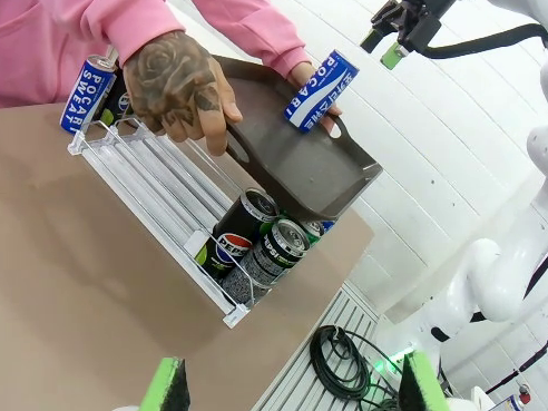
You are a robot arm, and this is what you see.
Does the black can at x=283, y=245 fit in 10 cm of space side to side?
Yes

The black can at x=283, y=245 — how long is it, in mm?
My estimate is 133 mm.

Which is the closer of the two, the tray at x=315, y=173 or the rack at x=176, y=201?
I'd say the tray.

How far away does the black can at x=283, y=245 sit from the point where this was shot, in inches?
19.2 in, roughly.

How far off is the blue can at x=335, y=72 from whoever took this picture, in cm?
Maybe 55.0 cm.

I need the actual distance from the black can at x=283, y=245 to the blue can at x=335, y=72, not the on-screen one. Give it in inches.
My estimate is 10.9 in.

